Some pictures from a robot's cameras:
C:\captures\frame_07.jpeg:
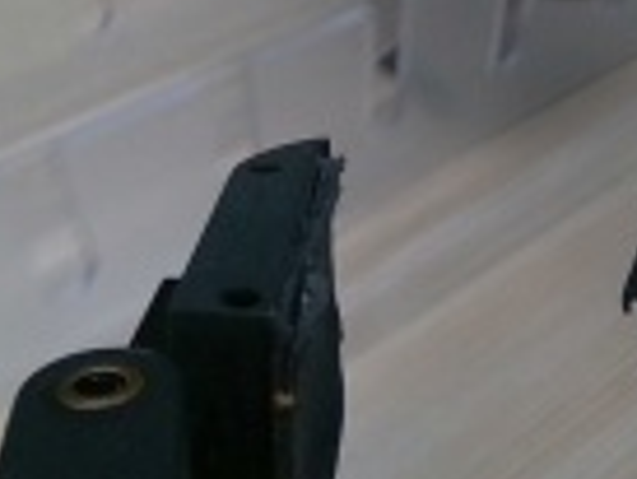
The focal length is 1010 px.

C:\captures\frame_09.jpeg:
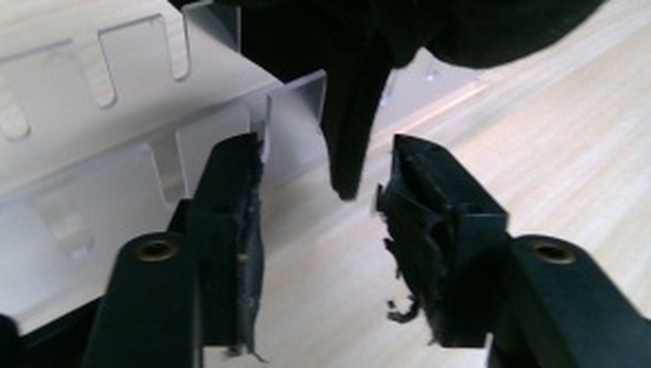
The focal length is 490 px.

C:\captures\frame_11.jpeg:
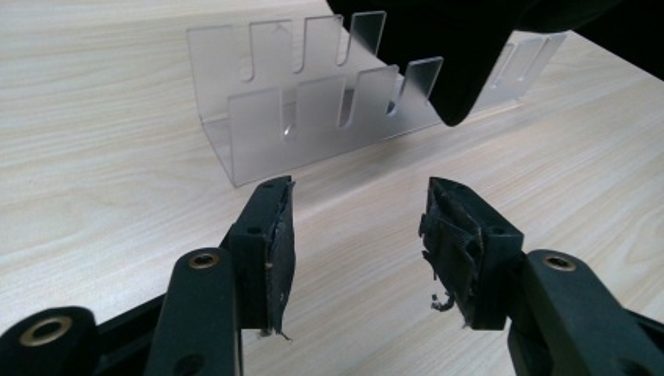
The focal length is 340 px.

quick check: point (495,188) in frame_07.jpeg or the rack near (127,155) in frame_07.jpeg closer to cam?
the rack near (127,155) in frame_07.jpeg
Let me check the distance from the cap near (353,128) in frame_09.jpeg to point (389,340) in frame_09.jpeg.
4.5 inches
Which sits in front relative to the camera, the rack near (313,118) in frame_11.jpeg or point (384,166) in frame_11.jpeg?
the rack near (313,118) in frame_11.jpeg
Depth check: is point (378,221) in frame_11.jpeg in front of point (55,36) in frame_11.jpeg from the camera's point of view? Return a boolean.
true
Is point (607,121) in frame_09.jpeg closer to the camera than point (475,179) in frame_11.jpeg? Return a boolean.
false
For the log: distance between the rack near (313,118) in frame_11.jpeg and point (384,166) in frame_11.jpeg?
2.8 inches
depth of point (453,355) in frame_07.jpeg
9.1 inches
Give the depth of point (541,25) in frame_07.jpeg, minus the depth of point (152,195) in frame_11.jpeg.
1.9 inches
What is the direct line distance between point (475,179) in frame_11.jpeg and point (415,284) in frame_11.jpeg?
4.2 inches
